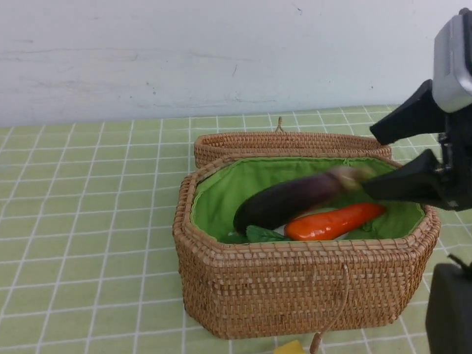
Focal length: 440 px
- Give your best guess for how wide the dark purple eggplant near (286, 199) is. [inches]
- approximately 1.5 in
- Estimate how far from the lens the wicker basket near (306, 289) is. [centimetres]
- approximately 41.6 cm
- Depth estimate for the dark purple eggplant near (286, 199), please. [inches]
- approximately 19.3 in
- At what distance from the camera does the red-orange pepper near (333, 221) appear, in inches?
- approximately 20.2 in
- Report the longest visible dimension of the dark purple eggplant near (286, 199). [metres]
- approximately 0.163 m
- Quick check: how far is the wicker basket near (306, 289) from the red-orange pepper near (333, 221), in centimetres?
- approximately 11.6 cm
